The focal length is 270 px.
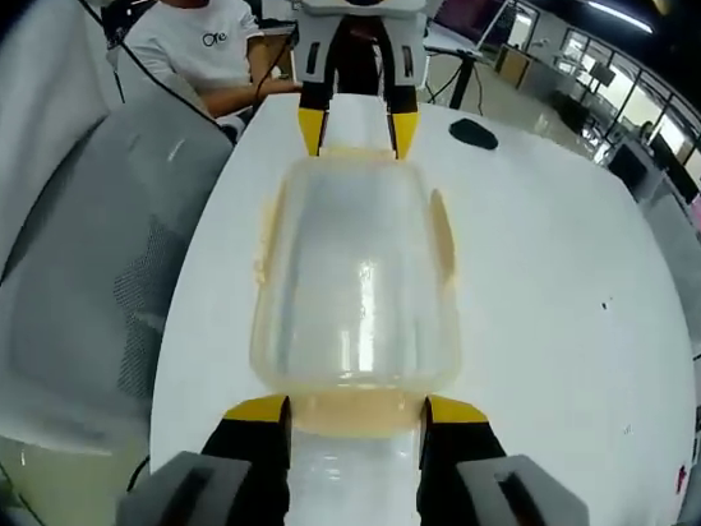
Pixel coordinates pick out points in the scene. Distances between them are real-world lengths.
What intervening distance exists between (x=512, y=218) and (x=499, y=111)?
3.04m

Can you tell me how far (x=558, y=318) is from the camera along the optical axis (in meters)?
0.26

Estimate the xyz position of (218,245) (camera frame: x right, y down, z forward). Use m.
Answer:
(-0.152, -0.020, 0.285)

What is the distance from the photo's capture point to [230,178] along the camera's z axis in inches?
13.65

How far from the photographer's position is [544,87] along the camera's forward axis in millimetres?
2793

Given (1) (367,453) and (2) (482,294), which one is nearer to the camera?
(1) (367,453)

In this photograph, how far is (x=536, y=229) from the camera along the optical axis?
1.122 ft

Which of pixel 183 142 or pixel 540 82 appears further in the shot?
pixel 540 82

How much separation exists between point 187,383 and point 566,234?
22.25 inches

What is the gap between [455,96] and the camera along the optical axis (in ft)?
2.37

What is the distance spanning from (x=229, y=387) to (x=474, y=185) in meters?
0.42

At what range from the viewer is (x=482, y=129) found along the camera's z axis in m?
0.44

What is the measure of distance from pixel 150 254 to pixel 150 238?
0.80 inches

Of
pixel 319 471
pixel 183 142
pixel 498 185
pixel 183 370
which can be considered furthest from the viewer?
pixel 498 185

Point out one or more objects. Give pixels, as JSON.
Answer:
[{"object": "seated person", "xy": [203, 42]}, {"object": "grey mesh chair", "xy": [107, 285]}]

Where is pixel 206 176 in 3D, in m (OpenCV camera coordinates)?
(-0.216, -0.129, 0.346)

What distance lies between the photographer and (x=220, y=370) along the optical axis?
0.699 feet

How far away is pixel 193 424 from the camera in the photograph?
181 millimetres
